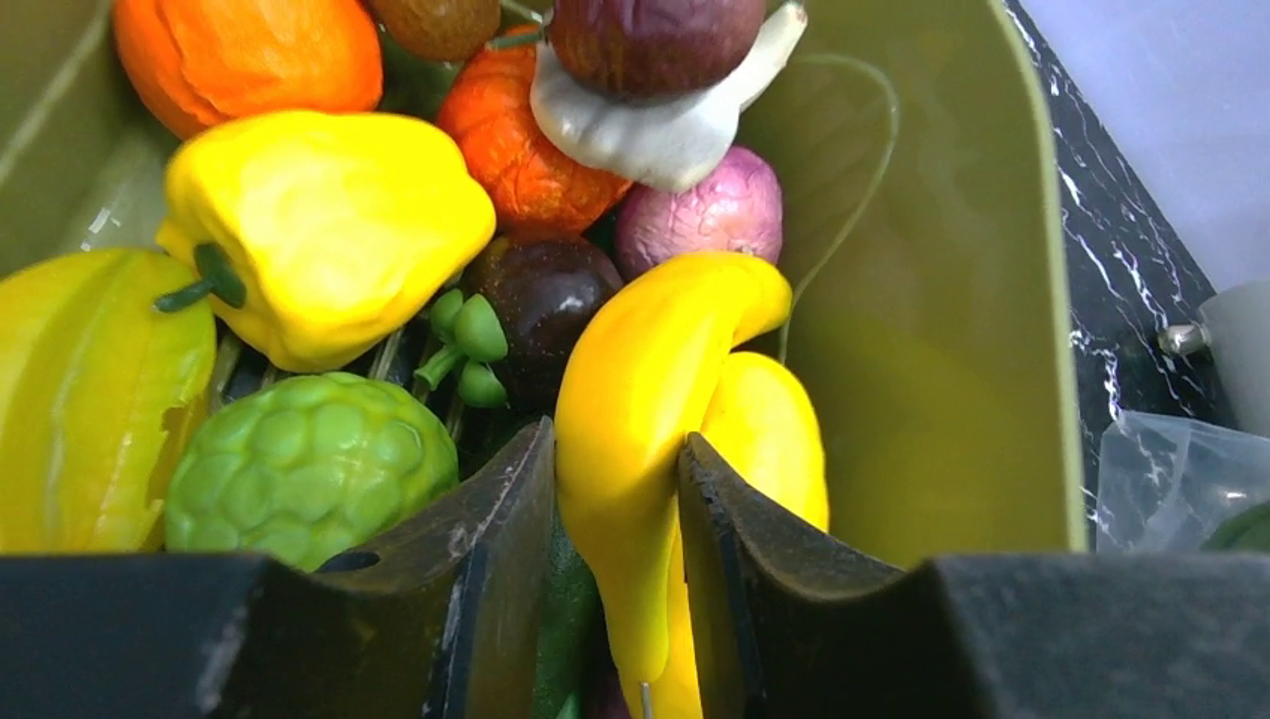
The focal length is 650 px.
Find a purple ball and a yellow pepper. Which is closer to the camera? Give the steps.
Purple ball: at (706, 208), depth ≈ 23.9 cm
Yellow pepper: at (321, 226), depth ≈ 17.2 cm
Compare the depths: 17.2 < 23.9
Closer to the camera: yellow pepper
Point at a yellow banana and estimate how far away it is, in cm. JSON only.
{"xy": [659, 391], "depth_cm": 14.5}
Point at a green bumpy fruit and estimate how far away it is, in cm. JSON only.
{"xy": [306, 466], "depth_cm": 15.1}
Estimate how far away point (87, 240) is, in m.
0.20
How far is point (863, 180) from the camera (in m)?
0.24
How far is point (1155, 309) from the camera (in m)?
0.54
